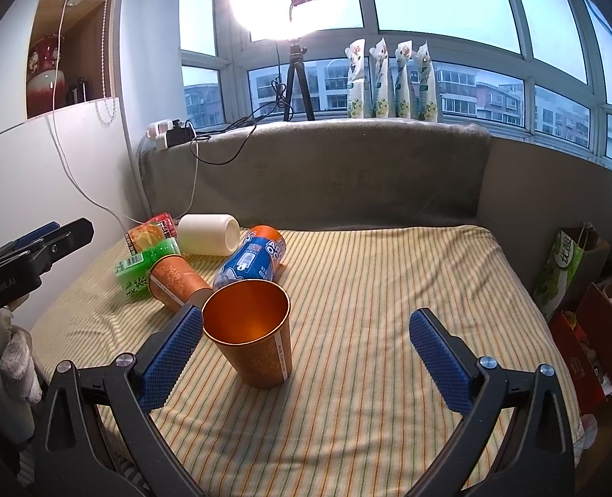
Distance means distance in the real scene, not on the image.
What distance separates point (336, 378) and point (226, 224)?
0.286m

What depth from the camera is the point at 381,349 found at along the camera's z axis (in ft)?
0.749

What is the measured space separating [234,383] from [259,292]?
97 mm

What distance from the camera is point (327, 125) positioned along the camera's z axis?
42.8 centimetres

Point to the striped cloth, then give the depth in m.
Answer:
(384,305), 0.285 m

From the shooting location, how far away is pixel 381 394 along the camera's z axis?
0.606ft

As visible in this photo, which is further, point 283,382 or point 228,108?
point 228,108

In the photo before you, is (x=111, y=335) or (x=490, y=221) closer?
(x=111, y=335)

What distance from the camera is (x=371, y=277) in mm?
333

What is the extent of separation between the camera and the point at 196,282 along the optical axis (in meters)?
0.273

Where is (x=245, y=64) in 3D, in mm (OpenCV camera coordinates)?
(-312, -941, 1001)

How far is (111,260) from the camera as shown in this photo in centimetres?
43.7

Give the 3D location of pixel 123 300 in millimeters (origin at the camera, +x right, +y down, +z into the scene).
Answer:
(-293, 87, 318)

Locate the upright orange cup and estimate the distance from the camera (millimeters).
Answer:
(250, 332), 222 millimeters

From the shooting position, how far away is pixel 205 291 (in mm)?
271

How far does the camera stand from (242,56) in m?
0.968

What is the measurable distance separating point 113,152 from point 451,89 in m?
1.425

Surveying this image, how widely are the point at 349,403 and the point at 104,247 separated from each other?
0.671m

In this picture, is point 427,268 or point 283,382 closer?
point 283,382
